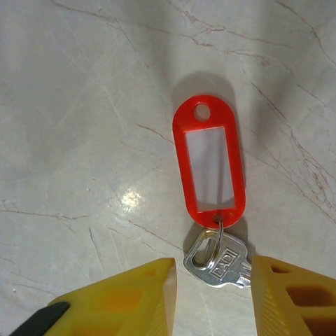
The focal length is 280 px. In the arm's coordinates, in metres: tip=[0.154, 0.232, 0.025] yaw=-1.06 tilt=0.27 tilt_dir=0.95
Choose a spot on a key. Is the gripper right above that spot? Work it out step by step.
Key: pixel (219, 261)
Spot straight below the gripper: (217, 249)
Error right in the image ≈ 0.001 m
Error up in the image ≈ -0.005 m
Image right, in the arm's axes = (cos(yaw), sin(yaw)) = (cos(-1.06), sin(-1.06)) = (0.489, -0.872)
Image up, in the arm's axes = (-sin(yaw), cos(yaw)) = (0.872, 0.489)
Move = error right × image right + error up × image up = 0.001 × (0.489, -0.872) + (-0.005) × (0.872, 0.489) = (-0.004, -0.003) m
New position = tip + move = (0.154, 0.232) + (-0.004, -0.003) = (0.150, 0.229) m
Length of the move = √((-0.004)² + (-0.003)²) = 0.005 m
Lined up (within 0.02 m)? 0.005 < 0.02, so yes
